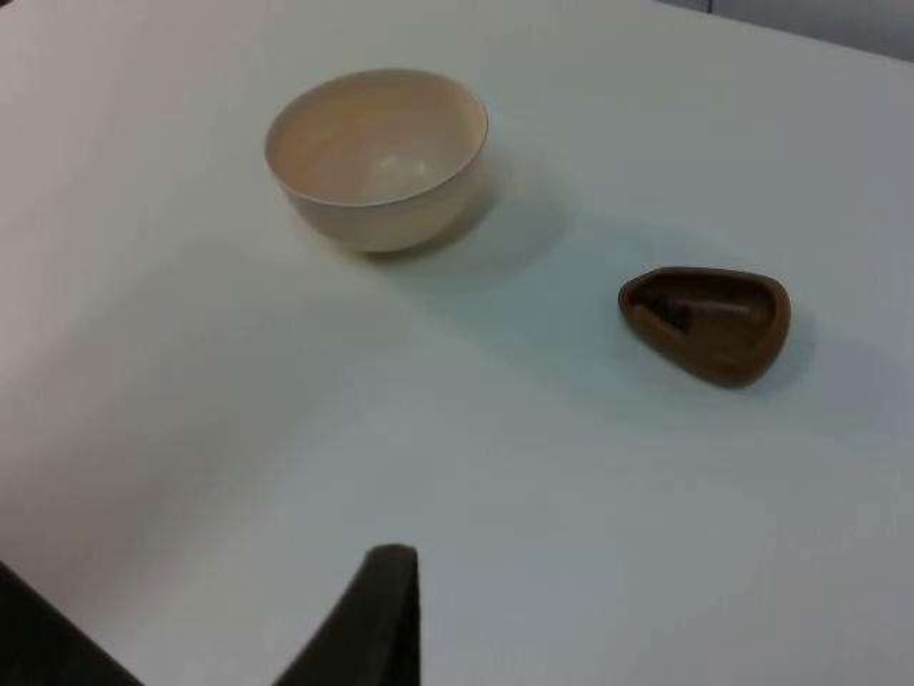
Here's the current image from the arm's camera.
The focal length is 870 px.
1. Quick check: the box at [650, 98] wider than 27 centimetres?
No box in this image.
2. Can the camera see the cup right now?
Yes.
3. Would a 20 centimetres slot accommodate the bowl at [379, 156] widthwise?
Yes.
